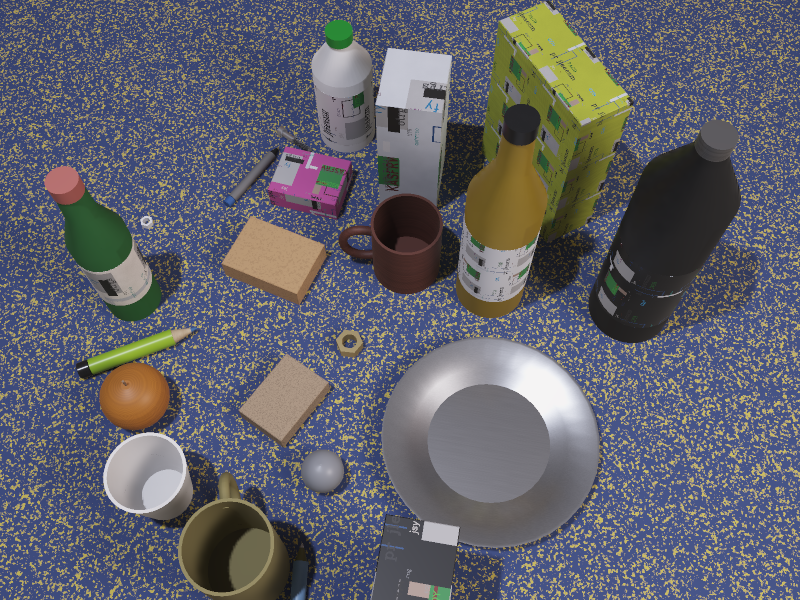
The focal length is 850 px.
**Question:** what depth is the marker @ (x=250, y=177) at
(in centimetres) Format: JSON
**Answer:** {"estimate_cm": 102.4}

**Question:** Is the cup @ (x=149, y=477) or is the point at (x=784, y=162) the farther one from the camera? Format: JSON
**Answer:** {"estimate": "point at (x=784, y=162)"}

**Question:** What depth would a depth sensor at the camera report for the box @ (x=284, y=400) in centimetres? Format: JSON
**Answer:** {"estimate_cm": 88.4}

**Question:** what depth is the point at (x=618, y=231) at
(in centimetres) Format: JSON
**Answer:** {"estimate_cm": 82.6}

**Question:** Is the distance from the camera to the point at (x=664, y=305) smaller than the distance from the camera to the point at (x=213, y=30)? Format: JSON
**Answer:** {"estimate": true}

